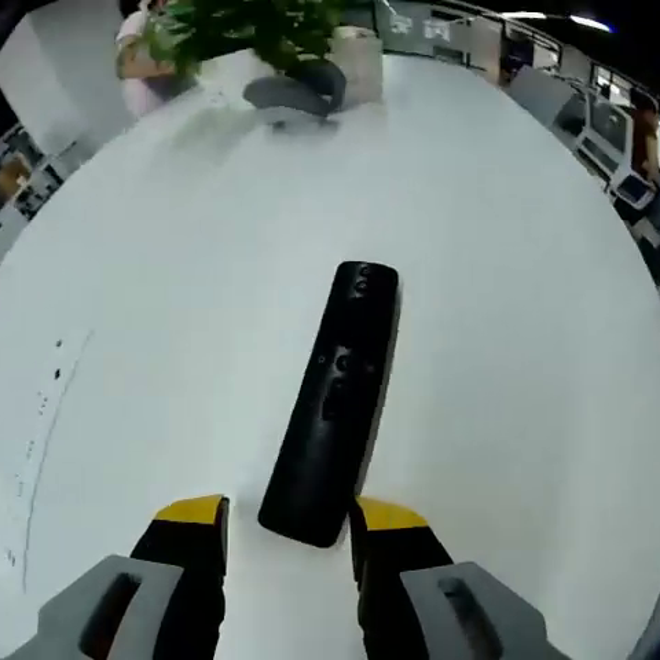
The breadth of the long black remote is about 1.5 inches.
